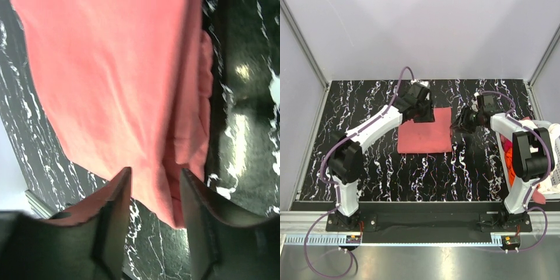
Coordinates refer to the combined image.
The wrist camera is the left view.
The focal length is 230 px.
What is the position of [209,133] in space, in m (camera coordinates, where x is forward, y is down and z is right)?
(0.189, -0.006, 0.058)

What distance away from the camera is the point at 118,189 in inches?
4.11

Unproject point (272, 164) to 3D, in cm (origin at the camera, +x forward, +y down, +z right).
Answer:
(16.2, 1.8, 9.8)

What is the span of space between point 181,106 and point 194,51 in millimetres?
39

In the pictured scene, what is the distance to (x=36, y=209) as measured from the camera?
0.799 meters

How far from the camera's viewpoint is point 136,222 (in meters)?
0.342

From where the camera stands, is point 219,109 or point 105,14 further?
point 105,14

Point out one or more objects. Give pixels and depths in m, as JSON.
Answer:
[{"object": "shirt", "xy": [121, 93], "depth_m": 0.209}]

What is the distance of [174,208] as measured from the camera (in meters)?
0.201

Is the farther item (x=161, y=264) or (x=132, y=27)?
(x=161, y=264)

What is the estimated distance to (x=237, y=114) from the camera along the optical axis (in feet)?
0.553

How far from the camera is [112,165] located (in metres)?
0.249

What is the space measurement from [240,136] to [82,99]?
0.569 ft

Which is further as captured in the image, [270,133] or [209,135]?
[209,135]

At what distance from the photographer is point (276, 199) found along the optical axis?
169 mm

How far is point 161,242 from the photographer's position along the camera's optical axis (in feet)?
1.018

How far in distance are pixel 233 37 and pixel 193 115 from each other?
0.197ft

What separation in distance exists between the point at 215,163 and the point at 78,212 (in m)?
0.149
